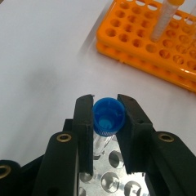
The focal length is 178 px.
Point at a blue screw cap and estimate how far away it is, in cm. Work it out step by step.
Pixel: (108, 118)
Endpoints: (108, 97), (108, 135)
Apparent span = 135 - 97 = 38 px
Real span ≈ 1.9 cm
Distance = focal length × real span / apparent span = 178 × 1.9 / 38 = 8.9 cm
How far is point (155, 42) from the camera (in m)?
0.28
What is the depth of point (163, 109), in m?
0.29
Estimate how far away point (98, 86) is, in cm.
29.5
